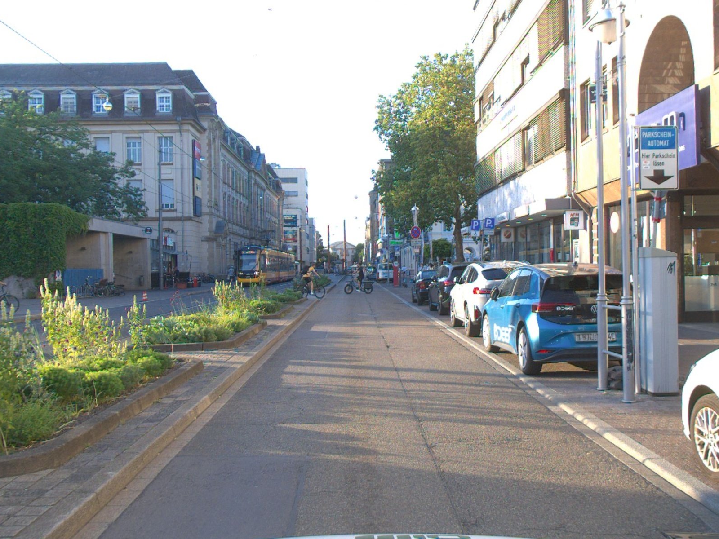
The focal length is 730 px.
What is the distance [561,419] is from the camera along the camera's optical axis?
7.53 m

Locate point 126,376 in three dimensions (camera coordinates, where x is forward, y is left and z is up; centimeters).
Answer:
(807, 256, -112)

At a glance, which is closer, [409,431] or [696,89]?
[409,431]

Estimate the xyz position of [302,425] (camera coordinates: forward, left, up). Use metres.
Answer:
(7.25, 0.57, -1.48)

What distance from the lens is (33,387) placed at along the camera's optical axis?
651 centimetres

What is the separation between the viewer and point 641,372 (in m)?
8.66

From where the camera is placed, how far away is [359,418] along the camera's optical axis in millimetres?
7499

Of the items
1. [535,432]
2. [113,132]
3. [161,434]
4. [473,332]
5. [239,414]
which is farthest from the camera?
[113,132]

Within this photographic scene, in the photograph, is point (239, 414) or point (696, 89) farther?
point (696, 89)

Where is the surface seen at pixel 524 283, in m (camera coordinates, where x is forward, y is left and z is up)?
(11.32, -2.58, -0.20)

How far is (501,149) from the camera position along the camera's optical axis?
3311cm

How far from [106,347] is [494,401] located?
529 centimetres

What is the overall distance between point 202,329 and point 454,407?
247 inches

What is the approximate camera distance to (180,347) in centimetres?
1274

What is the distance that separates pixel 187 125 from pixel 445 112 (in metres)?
36.9

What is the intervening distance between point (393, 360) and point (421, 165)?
140ft

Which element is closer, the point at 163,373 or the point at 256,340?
the point at 163,373

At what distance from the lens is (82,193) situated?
173 feet

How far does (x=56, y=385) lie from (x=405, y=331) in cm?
1137

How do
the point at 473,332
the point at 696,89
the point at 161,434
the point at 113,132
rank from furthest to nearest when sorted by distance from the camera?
1. the point at 113,132
2. the point at 473,332
3. the point at 696,89
4. the point at 161,434

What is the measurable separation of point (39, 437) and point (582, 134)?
63.5 ft

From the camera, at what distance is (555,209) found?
909 inches

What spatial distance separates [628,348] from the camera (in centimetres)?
820
